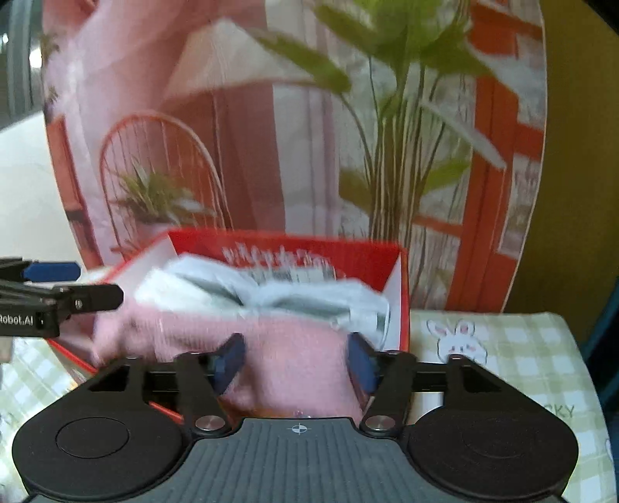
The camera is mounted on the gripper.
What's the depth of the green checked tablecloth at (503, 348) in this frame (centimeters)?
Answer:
31.6 centimeters
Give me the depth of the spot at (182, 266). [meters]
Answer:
0.331 meters
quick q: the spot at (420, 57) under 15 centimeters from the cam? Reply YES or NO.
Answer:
NO
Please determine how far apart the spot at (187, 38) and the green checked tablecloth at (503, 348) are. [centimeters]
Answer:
70.8 centimeters
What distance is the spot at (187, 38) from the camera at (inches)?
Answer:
14.3 inches
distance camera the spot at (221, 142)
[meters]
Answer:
0.464 meters
